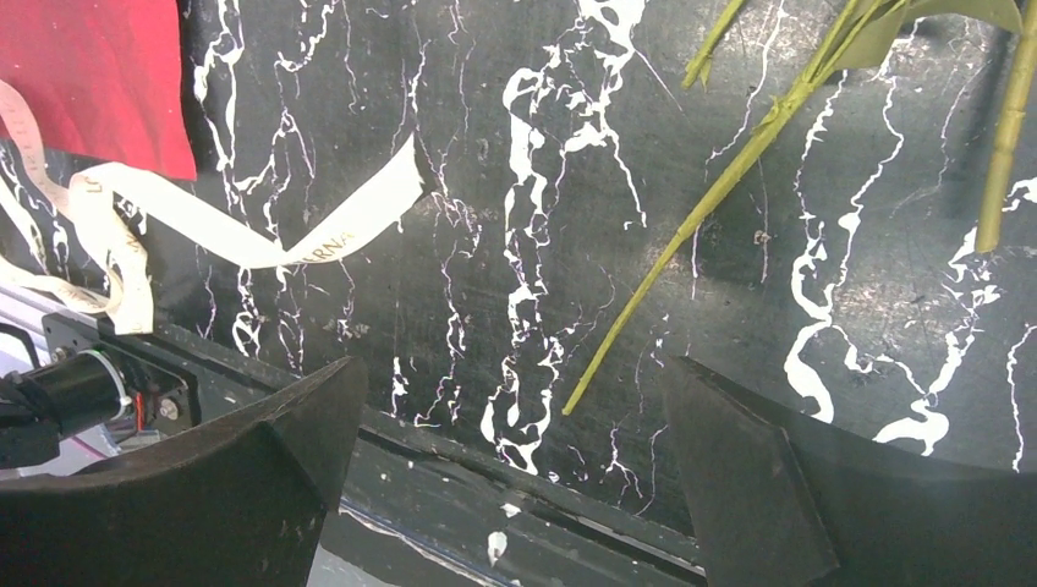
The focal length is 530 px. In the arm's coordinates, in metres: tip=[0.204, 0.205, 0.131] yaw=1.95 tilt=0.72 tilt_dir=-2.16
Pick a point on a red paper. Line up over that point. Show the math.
Red paper: at (88, 51)
Where the gripper would land: (610, 269)
Gap right in the picture: about -0.361 m
Gap up in the picture: about 0.117 m
Picture right, in the arm's axes = (cos(yaw), sin(yaw)) = (cos(1.95), sin(1.95)) = (-0.370, 0.929)
Picture up, in the arm's axes = (-sin(yaw), cos(yaw)) = (-0.929, -0.370)
Move = gap right * picture right + gap up * picture up = -0.361 * (-0.370, 0.929) + 0.117 * (-0.929, -0.370) = (0.025, -0.379) m
Goal = tip + move = (0.204, 0.205) + (0.025, -0.379) = (0.229, -0.174) m
Distance to move = sqrt(0.025^2 + (-0.379)^2) = 0.380 m
Lined up before moving (within 0.02 m)? 0.380 >= 0.02, so no
